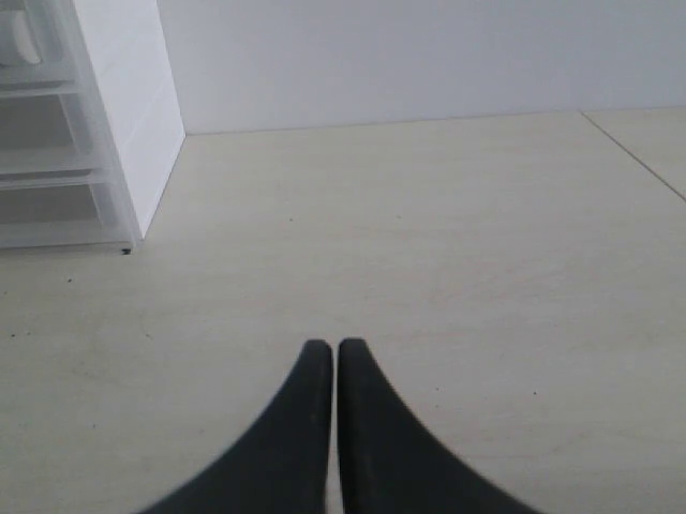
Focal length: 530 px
<question>How far back from the lens is the point at x=500, y=485?</question>
<answer>Its depth is about 27.8 cm.</answer>
<question>How distant is the point at x=620, y=345 from the point at x=334, y=176?</question>
<answer>Estimated: 32.1 cm.</answer>
<question>In terms of distance from the camera, does the point at x=572, y=171 exceed the point at x=620, y=345? True or false?</question>
<answer>true</answer>
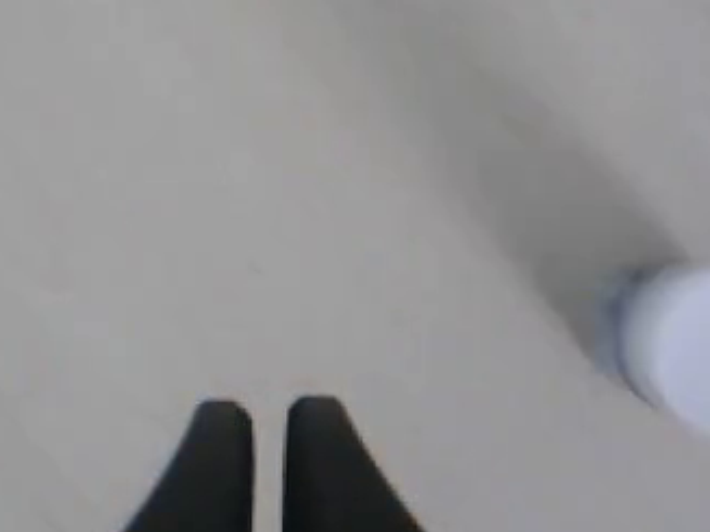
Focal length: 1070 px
<question>How far back from the lens is the point at x=513, y=444?</question>
<answer>Its depth is about 29.2 cm.</answer>
<question>How distant is the point at x=645, y=120 from the point at x=491, y=114?</question>
<answer>Estimated: 4.1 cm.</answer>
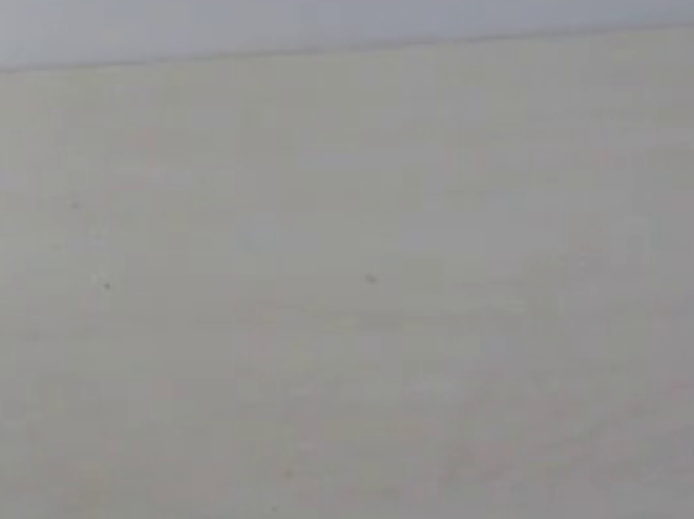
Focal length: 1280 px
<question>How far back from the lens is the point at x=679, y=48?</question>
<answer>Its depth is about 69.4 cm.</answer>
<question>How distant is the point at x=645, y=191 from the point at x=275, y=1?</question>
<answer>Estimated: 22.0 cm.</answer>
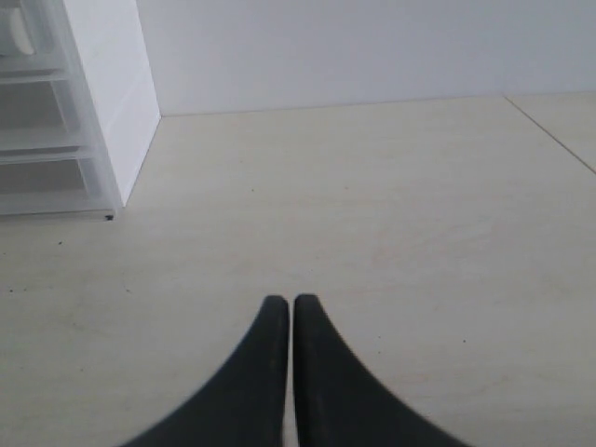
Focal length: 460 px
<question>How far back from the lens is the point at x=571, y=244?</question>
<answer>Its depth is about 40.8 cm.</answer>
<question>How distant is the point at x=213, y=426 from the point at x=548, y=154?</question>
<answer>Estimated: 57.4 cm.</answer>
